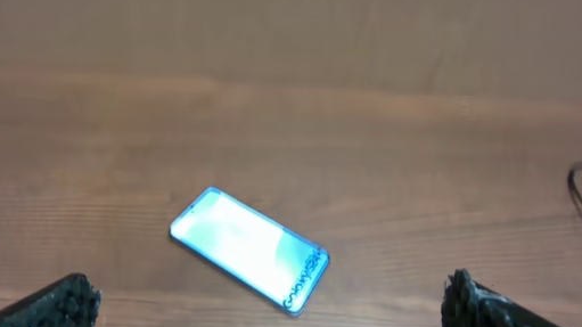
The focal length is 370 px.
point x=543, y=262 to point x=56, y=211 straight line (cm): 53.4
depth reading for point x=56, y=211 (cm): 38.7
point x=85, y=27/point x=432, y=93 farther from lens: point x=432, y=93
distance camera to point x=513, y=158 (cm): 53.8
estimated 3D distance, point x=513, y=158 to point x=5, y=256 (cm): 63.2
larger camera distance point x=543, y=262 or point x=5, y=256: point x=543, y=262
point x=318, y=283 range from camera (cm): 36.3
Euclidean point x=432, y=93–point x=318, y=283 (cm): 42.1
